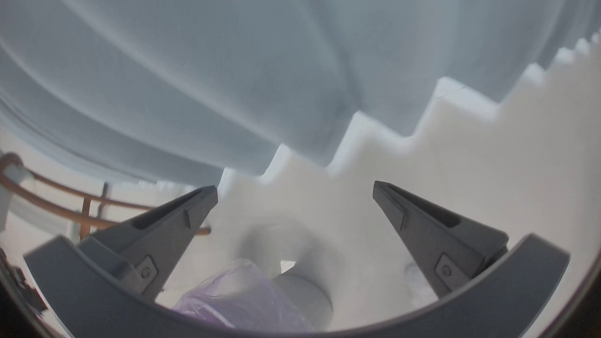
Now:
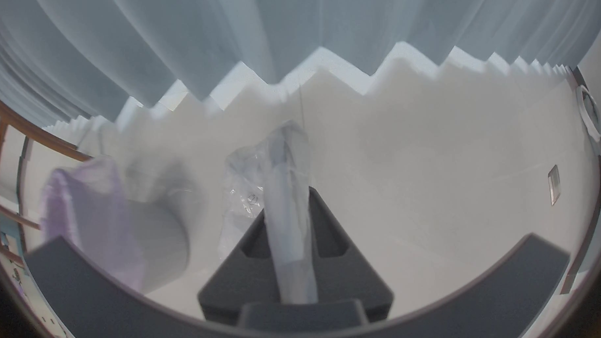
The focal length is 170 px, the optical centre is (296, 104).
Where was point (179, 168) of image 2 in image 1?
[314, 237]
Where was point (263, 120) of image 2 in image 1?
[403, 177]
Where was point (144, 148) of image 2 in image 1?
[263, 216]
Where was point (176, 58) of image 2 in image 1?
[309, 143]
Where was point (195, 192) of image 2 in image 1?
[338, 258]
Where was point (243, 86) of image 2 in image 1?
[368, 140]
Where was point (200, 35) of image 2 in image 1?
[329, 108]
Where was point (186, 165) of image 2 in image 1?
[323, 233]
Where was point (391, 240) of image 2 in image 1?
out of view
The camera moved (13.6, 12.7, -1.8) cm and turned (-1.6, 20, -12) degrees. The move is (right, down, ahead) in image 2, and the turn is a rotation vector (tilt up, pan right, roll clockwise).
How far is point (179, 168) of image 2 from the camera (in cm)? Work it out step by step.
Match in image 1: (314, 237)
Lens distortion: too large to triangulate
Depth by eye ~ 32.3 cm
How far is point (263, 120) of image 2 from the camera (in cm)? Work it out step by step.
Match in image 1: (403, 177)
Lens distortion: too large to triangulate
Depth by eye ~ 34.9 cm
